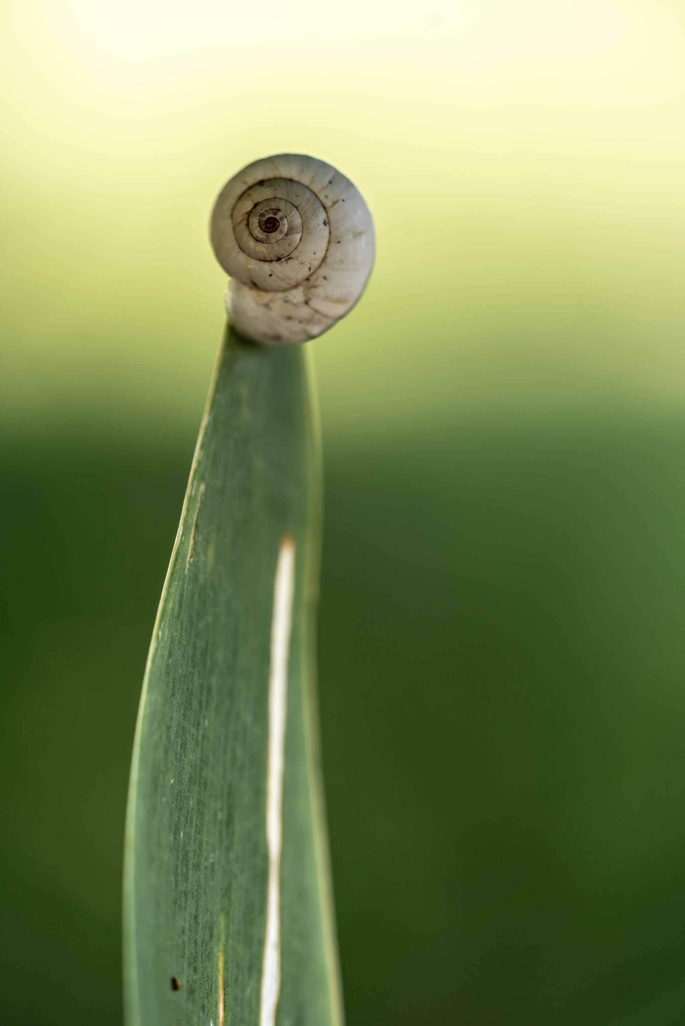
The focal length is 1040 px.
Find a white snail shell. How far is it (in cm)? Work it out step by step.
Pixel: (291, 247)
Edge pixels: (287, 342), (295, 155)
Size in pixels = sqrt((295 - 287)^2 + (342 - 155)^2) = 187 px
True size ≈ 1.4 cm
Depth = focal length * true size / size in pixels = 1040 * 1.4 / 187 = 7.8 cm
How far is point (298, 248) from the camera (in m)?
0.081
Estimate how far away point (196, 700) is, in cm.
6.4
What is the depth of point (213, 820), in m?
0.066
